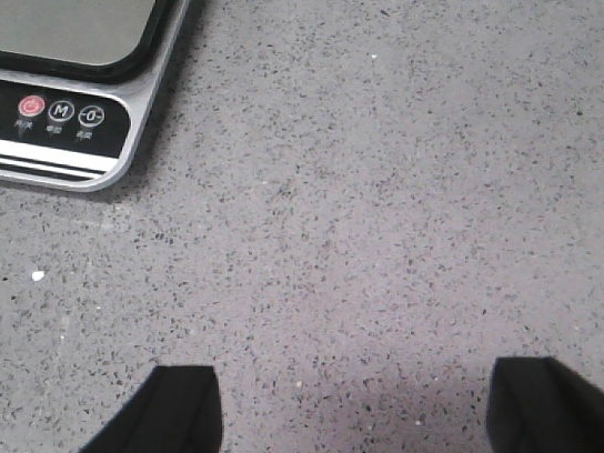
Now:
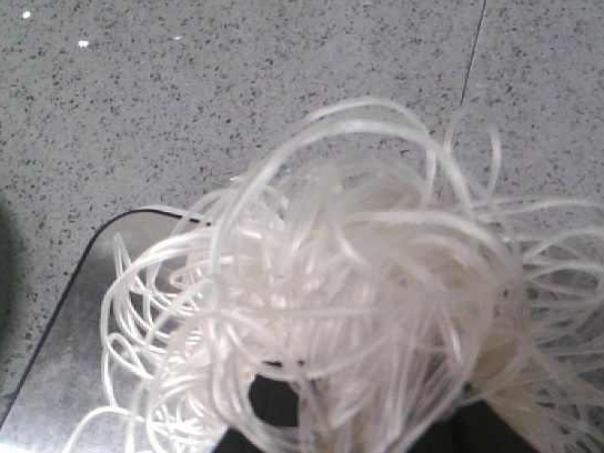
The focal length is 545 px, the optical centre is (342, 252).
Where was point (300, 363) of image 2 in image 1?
out of view
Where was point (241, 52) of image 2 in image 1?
out of view
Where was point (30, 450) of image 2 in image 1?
out of view
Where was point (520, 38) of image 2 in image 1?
out of view
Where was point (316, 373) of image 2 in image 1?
out of view
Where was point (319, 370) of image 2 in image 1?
out of view
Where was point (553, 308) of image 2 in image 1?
out of view
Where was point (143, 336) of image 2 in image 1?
out of view
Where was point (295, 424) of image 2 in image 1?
out of view
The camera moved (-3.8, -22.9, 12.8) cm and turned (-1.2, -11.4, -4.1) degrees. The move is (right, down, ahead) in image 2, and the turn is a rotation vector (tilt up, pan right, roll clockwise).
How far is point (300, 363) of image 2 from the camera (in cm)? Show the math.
Match in image 1: out of view, so can't triangulate
Depth ≈ 10.3 cm
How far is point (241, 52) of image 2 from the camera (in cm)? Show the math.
Match in image 1: out of view, so can't triangulate
Depth ≈ 28.4 cm
